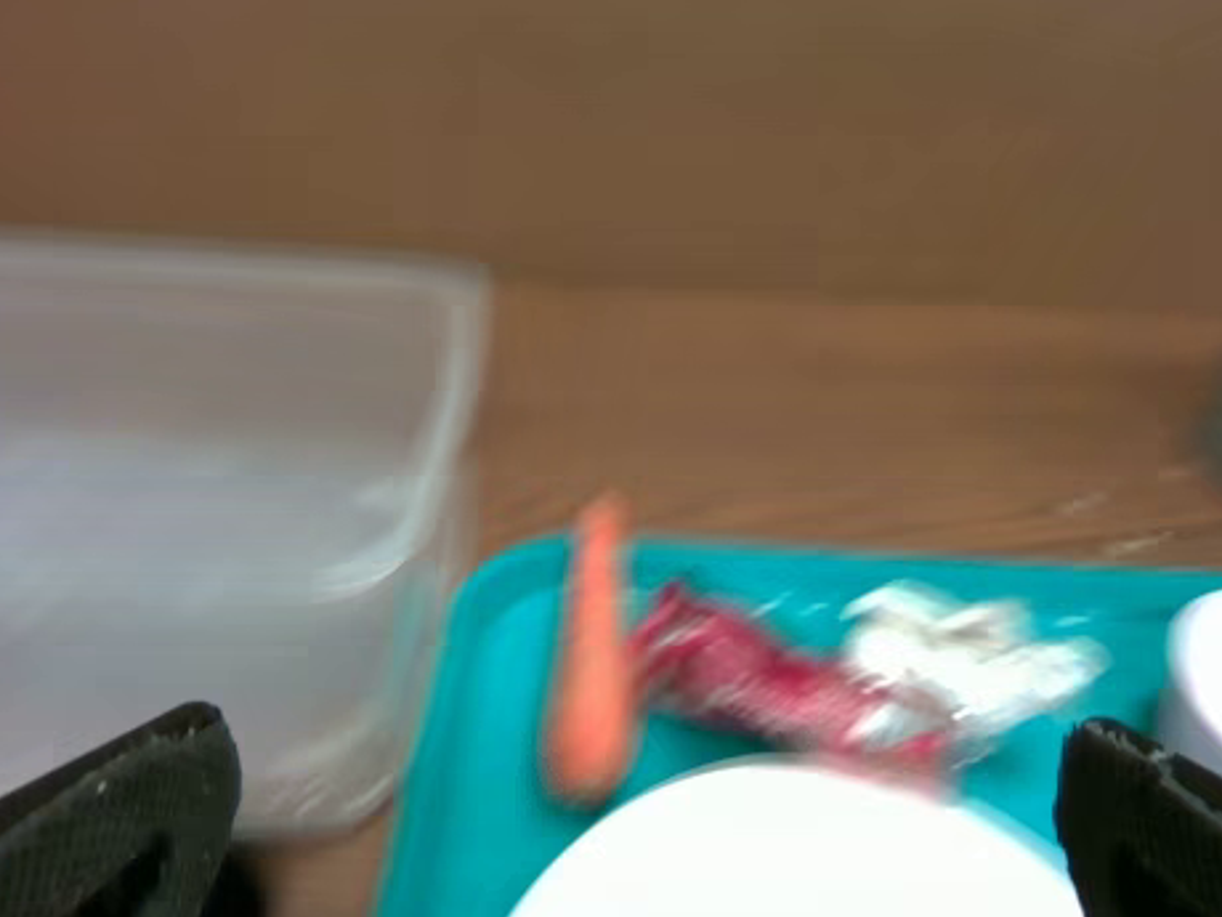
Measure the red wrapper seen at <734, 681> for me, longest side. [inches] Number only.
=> 4.3
